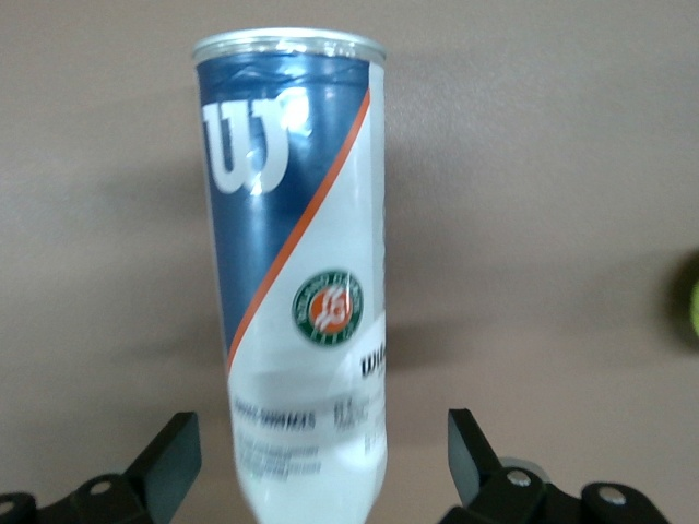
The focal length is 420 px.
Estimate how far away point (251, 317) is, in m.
0.14
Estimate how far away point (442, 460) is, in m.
0.25
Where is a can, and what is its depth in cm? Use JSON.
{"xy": [292, 97], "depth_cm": 12.2}
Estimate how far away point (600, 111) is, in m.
0.20
